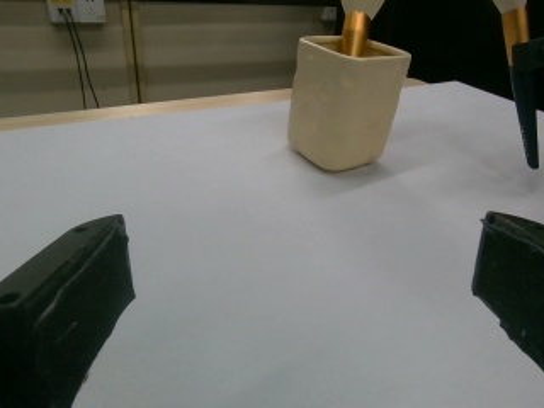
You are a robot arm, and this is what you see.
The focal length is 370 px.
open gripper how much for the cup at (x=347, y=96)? That'd be about 0.096 meters.
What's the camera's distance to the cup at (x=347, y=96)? I'd say 0.306 meters.
